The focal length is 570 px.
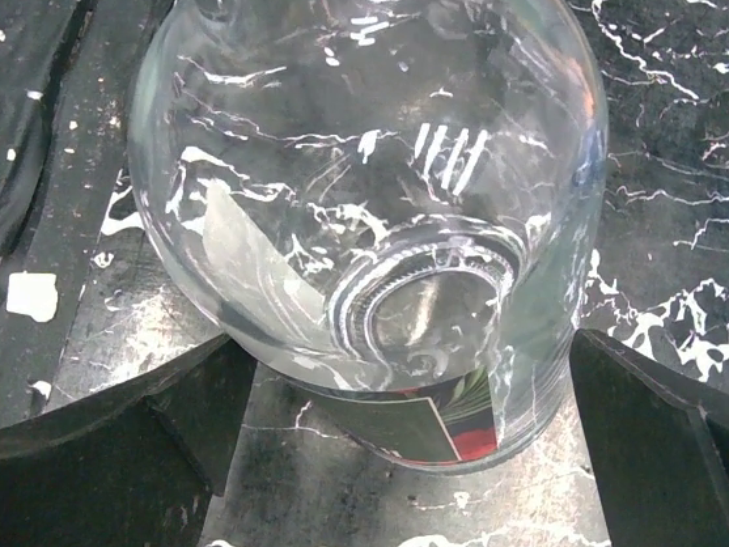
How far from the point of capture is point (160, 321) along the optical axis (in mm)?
230

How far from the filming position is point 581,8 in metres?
0.292

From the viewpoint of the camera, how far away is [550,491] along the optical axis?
9.33 inches

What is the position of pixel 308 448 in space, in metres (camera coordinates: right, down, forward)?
(-0.022, 0.069, 0.227)

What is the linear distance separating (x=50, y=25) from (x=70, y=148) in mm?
56

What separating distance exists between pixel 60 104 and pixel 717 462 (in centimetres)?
26.3

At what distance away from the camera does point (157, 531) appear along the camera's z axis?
9.9cm

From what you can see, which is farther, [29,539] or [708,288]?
[708,288]

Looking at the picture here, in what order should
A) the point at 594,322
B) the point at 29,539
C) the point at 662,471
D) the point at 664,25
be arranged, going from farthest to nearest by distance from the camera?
the point at 664,25 > the point at 594,322 > the point at 662,471 > the point at 29,539

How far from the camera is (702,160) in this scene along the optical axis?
0.932 feet

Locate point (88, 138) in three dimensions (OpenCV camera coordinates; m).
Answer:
(-0.114, -0.056, 0.245)

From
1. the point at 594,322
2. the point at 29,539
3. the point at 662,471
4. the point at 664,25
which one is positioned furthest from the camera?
the point at 664,25

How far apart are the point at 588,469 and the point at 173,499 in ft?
0.642

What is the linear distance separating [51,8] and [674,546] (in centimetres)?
29.3

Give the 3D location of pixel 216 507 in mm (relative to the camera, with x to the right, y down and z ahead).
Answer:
(-55, 87, 219)

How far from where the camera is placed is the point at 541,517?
0.234 meters

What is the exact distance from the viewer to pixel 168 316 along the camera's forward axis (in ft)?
0.756

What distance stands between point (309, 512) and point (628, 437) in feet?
0.495

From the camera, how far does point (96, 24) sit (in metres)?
0.255

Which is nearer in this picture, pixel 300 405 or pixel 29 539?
pixel 29 539

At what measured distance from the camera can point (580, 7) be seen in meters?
0.292

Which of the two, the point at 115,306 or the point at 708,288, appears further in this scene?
the point at 708,288

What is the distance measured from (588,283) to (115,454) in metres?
0.225
